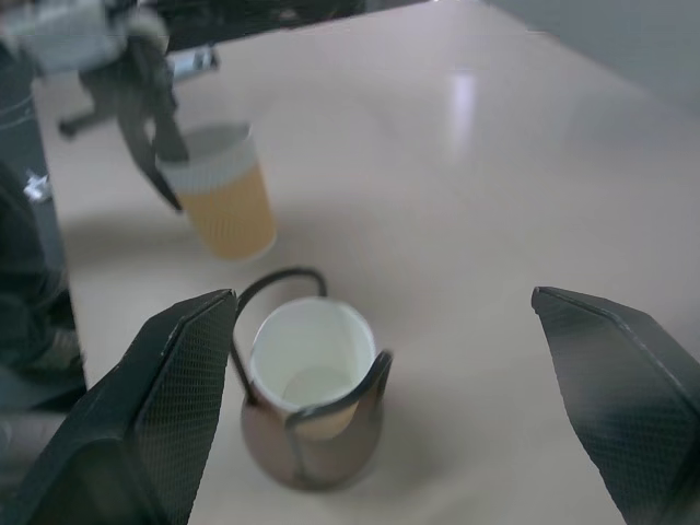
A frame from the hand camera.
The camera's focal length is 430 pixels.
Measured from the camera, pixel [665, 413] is 6.2 centimetres away.
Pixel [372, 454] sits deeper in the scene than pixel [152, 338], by 22.3 centimetres.
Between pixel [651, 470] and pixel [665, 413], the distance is 1.0 centimetres.
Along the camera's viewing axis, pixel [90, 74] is 25.3 centimetres out.
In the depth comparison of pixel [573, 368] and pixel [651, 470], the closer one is pixel [651, 470].
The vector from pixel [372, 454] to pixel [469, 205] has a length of 27.5 centimetres.
